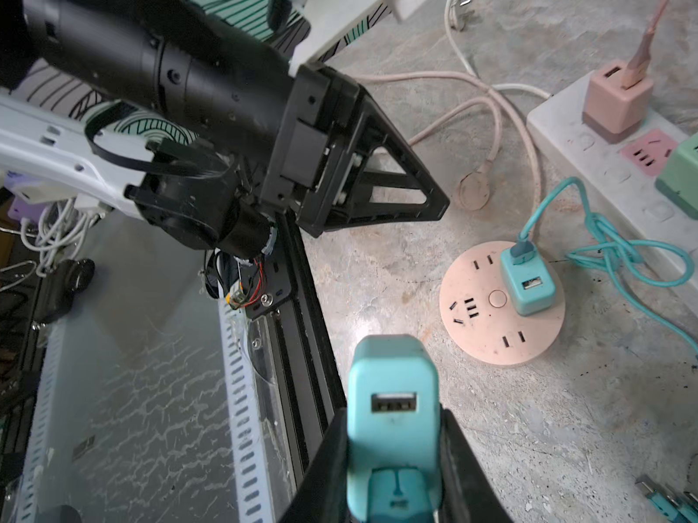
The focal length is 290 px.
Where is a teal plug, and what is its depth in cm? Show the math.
Location: (394, 474)
Endpoints: (347, 429), (439, 429)
Apparent size = 439 - 347 = 92 px
Real size ≈ 2.5 cm
Distance from the camera = focal length · real size / apparent size = 290 · 2.5 / 92 = 7.9 cm
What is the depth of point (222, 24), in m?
0.14
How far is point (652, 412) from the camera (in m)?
0.21
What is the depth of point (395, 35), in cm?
46.4
